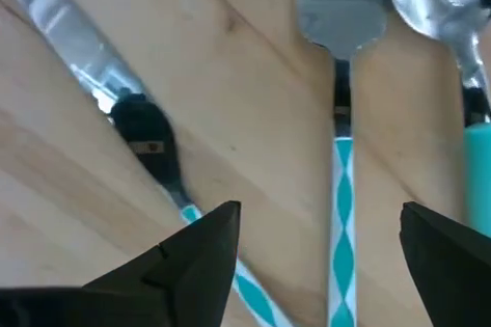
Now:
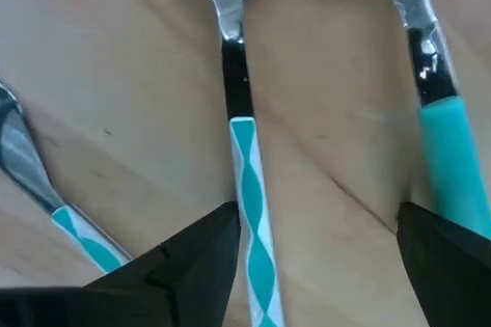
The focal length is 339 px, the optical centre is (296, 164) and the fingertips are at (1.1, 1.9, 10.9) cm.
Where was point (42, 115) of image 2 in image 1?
[184, 133]
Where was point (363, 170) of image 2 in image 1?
[429, 182]
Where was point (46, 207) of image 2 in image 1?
[178, 205]
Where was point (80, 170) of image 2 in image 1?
[207, 177]
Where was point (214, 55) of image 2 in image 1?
[327, 91]
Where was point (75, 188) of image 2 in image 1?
[200, 191]
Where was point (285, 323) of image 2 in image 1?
[355, 315]
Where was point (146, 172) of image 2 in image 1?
[259, 180]
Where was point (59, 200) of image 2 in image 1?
[188, 200]
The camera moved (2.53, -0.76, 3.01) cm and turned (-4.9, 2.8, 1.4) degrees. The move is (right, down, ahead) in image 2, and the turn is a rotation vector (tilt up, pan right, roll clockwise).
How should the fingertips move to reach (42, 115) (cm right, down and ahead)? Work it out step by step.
Same point in image 1: (184, 133)
Lens distortion: small
Corrected for the turn = (184, 133) rotated by (4.9, -2.8, -1.4) degrees = (163, 106)
Parallax in x = 163 - 42 = 121 px
Pixels from centre = 163 - 296 = -133 px
Depth = (focal length × move right - pixels from centre × move ahead) / parallax = (339 × 2.53 - (-133) × 3.01) / 121 = (857.67 - (-400.33)) / 121 = 1258 / 121 = 10.4 cm
Right of the camera = (x - centre x) × depth / focal length = (42 - 296) × 10.4 / 339 = -7.8 cm
Down from the camera = (y - centre y) × depth / focal length = (115 - 164) × 10.4 / 339 = -1.5 cm
From the fingertips = (right, down, depth) - fingertips = (-7.8, -1.5, 10.4) - (1.1, 1.9, 10.9) = (-8.9, -3.4, -0.5) cm
Between the fingers? no
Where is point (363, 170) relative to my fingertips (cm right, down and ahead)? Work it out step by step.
Same point in image 1: (429, 182)
Lens distortion: small
Corrected for the turn = (429, 182) rotated by (4.9, -2.8, -1.4) degrees = (410, 150)
Parallax in x = 410 - 363 = 47 px
Pixels from centre = 410 - 296 = 114 px
Depth = (focal length × move right - pixels from centre × move ahead) / parallax = (339 × 2.53 - 114 × 3.01) / 47 = (857.67 - 343.14) / 47 = 514.53 / 47 = 10.9 cm
Right of the camera = (x - centre x) × depth / focal length = (363 - 296) × 10.9 / 339 = 2.2 cm
Down from the camera = (y - centre y) × depth / focal length = (170 - 164) × 10.9 / 339 = 0.2 cm
From the fingertips = (right, down, depth) - fingertips = (2.2, 0.2, 10.9) - (1.1, 1.9, 10.9) = (1.1, -1.7, 0.0) cm
Between the fingers? maybe
